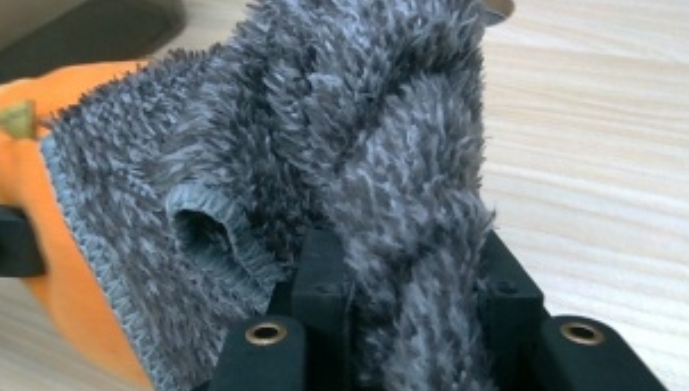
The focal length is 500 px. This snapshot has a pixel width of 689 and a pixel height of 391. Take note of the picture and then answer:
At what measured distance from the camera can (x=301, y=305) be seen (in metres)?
0.073

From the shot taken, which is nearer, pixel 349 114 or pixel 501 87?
pixel 349 114

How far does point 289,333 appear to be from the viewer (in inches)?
2.73

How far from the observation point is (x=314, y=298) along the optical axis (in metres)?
0.072

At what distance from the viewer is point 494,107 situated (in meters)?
0.277

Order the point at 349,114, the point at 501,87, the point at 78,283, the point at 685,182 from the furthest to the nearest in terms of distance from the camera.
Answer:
the point at 501,87, the point at 685,182, the point at 78,283, the point at 349,114

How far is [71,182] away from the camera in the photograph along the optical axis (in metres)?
0.121

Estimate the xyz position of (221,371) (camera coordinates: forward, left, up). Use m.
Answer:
(0.062, 0.016, -0.022)

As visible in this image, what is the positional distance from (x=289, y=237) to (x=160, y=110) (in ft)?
0.174

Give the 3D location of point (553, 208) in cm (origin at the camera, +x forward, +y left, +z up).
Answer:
(22.8, -9.8, -0.6)

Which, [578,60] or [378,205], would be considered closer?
[378,205]

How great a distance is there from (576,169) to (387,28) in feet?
0.613

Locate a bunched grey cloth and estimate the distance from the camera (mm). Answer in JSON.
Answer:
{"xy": [362, 144], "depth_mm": 87}

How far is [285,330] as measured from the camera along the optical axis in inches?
2.77

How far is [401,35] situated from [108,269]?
84 millimetres

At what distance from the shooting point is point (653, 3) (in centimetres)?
31.5

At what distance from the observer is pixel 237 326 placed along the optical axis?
0.233 ft

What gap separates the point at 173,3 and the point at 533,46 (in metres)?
0.251
